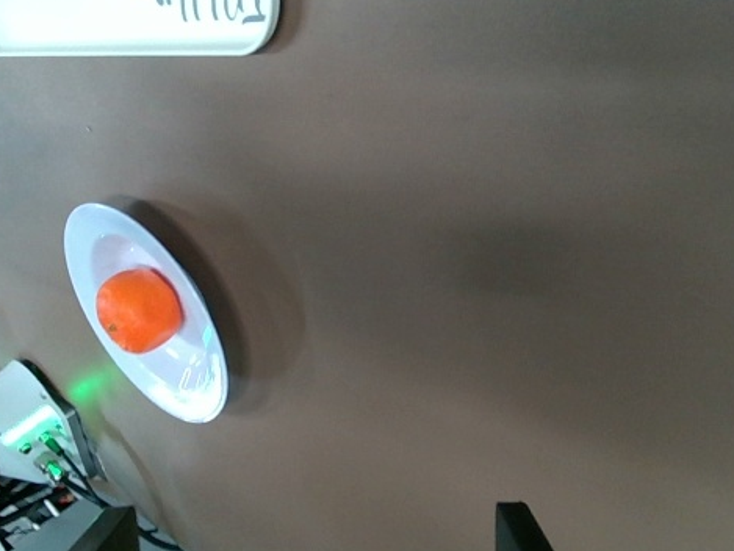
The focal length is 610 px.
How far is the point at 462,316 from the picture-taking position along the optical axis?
1.140 ft

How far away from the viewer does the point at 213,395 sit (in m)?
0.52

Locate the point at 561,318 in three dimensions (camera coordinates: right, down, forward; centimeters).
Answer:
(9.8, 2.2, 30.7)

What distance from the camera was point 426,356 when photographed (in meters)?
0.38

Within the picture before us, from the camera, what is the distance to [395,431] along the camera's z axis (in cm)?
43.4

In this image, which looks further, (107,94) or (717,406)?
(107,94)

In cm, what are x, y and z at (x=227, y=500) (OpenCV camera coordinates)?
(-16.1, 25.9, 68.8)

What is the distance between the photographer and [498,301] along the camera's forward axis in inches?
12.88

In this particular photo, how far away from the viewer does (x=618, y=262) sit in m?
0.28

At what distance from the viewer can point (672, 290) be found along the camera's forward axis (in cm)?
26.6

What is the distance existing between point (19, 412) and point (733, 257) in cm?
96.0

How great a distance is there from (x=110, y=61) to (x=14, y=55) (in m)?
0.14

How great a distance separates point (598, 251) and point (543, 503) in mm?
178

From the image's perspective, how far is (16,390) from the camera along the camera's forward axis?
91.2 centimetres

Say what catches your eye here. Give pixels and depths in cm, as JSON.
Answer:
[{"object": "plate", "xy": [191, 374], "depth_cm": 55.0}]

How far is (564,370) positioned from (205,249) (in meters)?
0.29

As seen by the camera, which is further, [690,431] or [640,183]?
[690,431]

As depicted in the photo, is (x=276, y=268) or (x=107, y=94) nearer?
(x=276, y=268)
